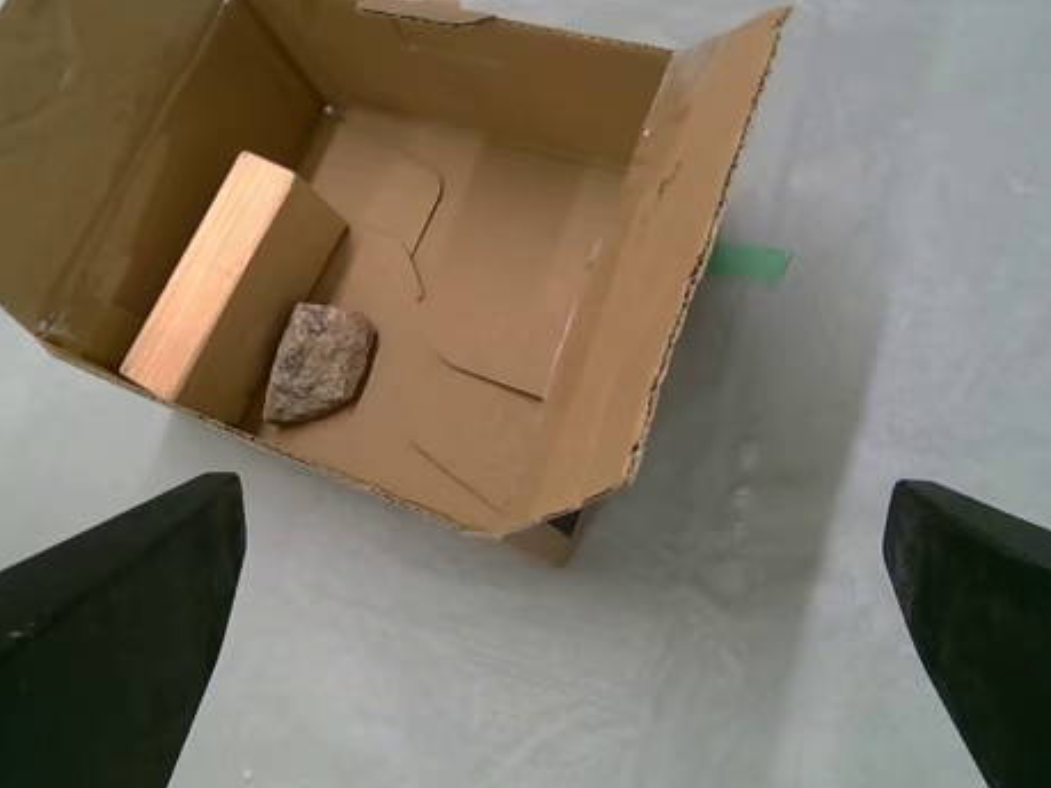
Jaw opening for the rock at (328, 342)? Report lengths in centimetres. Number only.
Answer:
4.4
